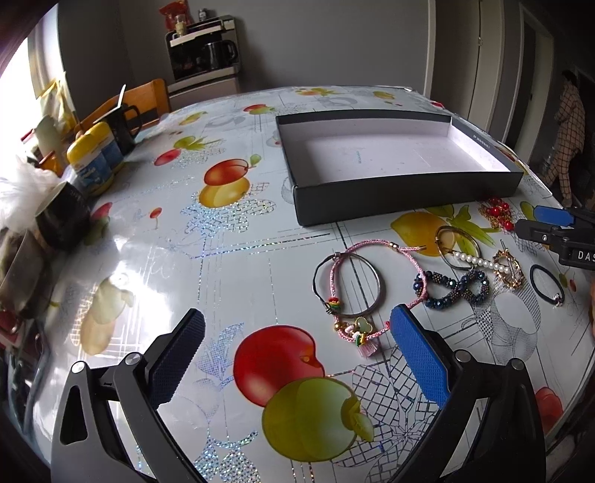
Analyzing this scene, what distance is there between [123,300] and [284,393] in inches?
6.02

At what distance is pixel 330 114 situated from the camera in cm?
26.8

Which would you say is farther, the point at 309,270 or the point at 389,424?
the point at 309,270

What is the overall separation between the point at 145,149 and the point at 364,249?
1.517ft

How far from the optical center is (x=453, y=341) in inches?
4.46

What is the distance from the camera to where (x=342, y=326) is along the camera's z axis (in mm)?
131

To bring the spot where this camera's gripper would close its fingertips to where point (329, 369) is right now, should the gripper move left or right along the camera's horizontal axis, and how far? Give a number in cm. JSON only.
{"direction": "right", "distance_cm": 1.8}

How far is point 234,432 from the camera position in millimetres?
92

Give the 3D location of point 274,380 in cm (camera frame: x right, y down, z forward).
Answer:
(-1.3, 7.7, 11.3)

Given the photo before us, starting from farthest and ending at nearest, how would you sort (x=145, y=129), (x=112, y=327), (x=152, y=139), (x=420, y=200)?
1. (x=145, y=129)
2. (x=152, y=139)
3. (x=420, y=200)
4. (x=112, y=327)

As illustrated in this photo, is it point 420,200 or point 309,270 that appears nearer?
point 309,270

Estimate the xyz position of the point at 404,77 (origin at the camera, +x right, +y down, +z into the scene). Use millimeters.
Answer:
(744, -1173, 1145)

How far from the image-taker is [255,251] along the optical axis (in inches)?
6.91

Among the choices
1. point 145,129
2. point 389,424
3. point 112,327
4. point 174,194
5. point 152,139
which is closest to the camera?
point 389,424

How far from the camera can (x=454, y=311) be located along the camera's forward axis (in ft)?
0.414

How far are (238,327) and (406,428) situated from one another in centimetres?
12.1

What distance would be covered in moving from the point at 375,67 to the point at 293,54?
0.537 metres

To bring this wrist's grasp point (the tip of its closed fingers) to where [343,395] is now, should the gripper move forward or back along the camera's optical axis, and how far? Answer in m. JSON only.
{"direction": "back", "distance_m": 0.026}

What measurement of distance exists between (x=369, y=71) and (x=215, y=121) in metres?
1.303

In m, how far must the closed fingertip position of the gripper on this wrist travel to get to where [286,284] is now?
0.026

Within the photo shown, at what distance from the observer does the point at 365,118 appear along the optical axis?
0.901 ft

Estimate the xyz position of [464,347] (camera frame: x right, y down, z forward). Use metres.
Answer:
(0.108, 0.067, 0.109)

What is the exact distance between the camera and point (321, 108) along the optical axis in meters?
0.393

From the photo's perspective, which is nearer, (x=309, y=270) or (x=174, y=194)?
(x=309, y=270)

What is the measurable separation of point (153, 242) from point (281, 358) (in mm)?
163

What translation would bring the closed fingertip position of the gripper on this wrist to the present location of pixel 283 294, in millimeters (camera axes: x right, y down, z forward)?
(-9, -2, 19)

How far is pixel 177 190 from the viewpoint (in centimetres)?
24.4
